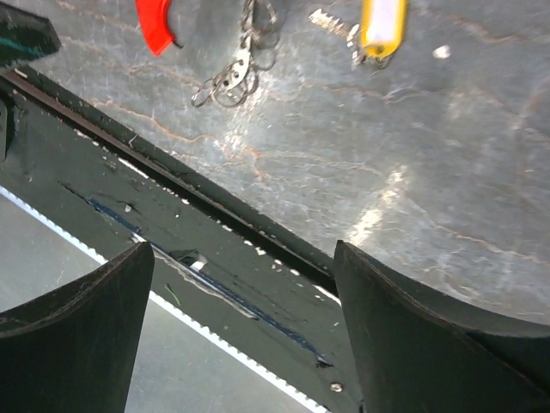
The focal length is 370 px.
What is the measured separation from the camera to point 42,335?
67mm

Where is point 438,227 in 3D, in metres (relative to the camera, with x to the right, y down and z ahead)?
(0.105, 0.014, 0.247)

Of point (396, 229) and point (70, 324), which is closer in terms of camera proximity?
point (70, 324)

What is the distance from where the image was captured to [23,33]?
0.120 m

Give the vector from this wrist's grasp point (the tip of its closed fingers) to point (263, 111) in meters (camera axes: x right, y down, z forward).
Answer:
(0.005, -0.083, 0.104)

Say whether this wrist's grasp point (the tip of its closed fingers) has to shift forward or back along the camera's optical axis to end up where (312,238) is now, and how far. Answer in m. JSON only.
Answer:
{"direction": "forward", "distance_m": 0.132}

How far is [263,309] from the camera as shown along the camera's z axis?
12.70 inches

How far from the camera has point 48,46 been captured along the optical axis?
0.128 m

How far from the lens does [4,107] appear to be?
31.9 cm

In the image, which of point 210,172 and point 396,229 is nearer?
point 396,229

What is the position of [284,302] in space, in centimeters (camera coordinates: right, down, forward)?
(0.7, 8.1, 31.3)

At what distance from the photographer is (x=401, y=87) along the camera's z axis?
221 millimetres

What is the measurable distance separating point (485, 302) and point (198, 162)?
0.225m

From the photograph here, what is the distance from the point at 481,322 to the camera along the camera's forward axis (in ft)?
0.246

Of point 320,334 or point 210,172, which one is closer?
point 210,172

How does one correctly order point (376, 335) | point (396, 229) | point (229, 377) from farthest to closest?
point (229, 377) > point (396, 229) > point (376, 335)

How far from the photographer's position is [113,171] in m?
0.318

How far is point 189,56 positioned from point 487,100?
0.187m

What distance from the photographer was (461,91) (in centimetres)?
21.2

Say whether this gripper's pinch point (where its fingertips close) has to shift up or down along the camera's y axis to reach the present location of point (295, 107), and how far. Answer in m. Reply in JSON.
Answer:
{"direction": "up", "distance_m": 0.083}

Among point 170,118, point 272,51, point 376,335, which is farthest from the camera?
point 170,118

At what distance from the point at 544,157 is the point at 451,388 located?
19.4 centimetres

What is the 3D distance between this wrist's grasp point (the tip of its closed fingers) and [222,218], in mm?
157

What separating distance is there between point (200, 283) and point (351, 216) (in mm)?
152

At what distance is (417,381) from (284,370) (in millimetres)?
284

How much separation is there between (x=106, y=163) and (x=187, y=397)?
0.277 m

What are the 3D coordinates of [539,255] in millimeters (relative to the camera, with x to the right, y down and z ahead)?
(160, 30, 235)
